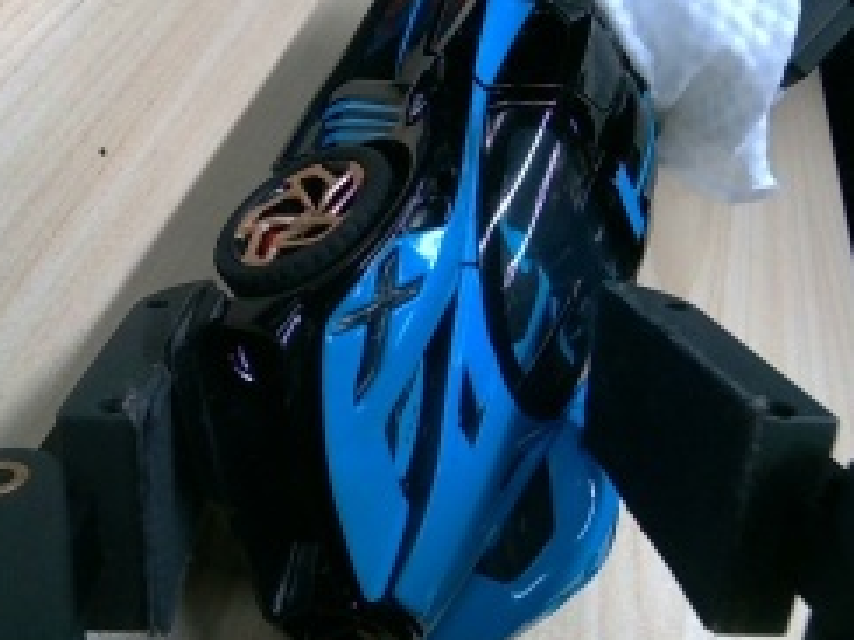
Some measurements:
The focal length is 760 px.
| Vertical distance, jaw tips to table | 1.7 cm. |
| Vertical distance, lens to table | 10.4 cm. |
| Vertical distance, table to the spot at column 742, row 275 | 0.0 cm. |
